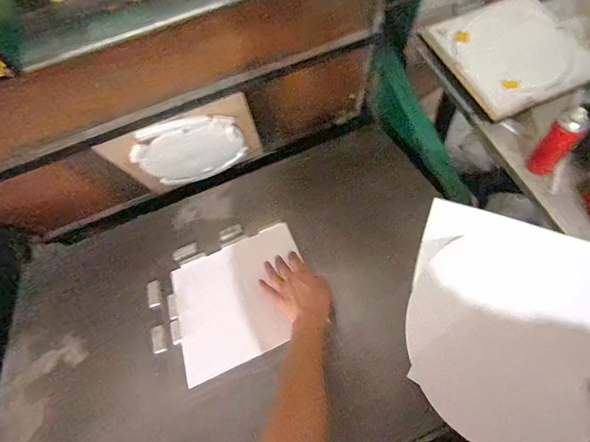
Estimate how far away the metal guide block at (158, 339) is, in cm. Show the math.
Endpoints: (157, 325), (161, 353)
Actual size ≈ 5.2 cm
Size in pixels = √((161 − 157)² + (353 − 325)²) = 28 px
Focal length ≈ 360 px
Distance = focal length × actual size ÷ size in pixels = 360 × 5.2 ÷ 28 = 66.9 cm
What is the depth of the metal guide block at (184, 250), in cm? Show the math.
Endpoints: (173, 258), (197, 246)
Actual size ≈ 6.1 cm
Size in pixels = √((197 − 173)² + (258 − 246)²) = 27 px
Distance = focal length × actual size ÷ size in pixels = 360 × 6.1 ÷ 27 = 81.3 cm
